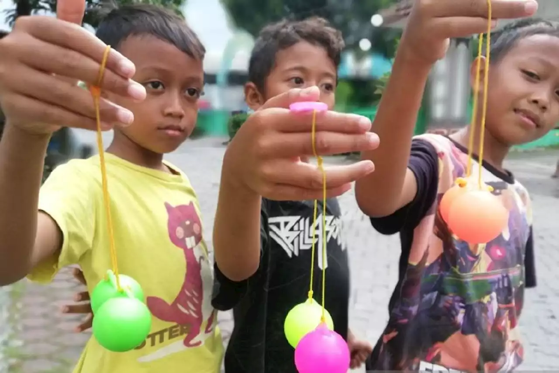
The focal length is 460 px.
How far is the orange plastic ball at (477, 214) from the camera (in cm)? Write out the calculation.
Edges: (447, 217), (507, 217)
True size ~ 5.5 cm
Apparent size = 507 - 447 = 60 px
Depth = focal length * true size / apparent size = 460 * 5.5 / 60 = 42.2 cm
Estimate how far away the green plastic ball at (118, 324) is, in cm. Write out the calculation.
Edges: (92, 324), (151, 324)
True size ~ 4.7 cm
Apparent size = 151 - 92 = 59 px
Depth = focal length * true size / apparent size = 460 * 4.7 / 59 = 36.6 cm
